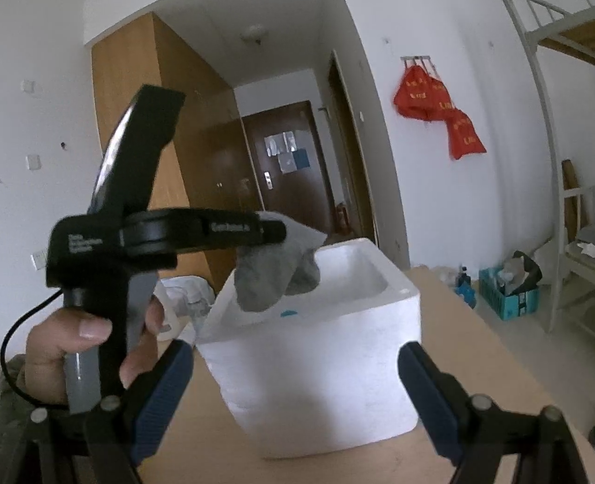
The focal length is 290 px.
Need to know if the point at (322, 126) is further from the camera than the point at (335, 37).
yes

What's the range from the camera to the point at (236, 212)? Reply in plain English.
Approximately 0.5 ft.

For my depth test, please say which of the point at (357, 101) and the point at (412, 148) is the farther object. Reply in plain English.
I think the point at (357, 101).

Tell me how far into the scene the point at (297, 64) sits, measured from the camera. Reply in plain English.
Somewhere near 11.3 ft.

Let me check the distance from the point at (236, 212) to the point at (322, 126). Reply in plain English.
13.6 ft or so.

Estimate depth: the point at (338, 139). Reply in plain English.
It's roughly 10.8 ft from the lens.

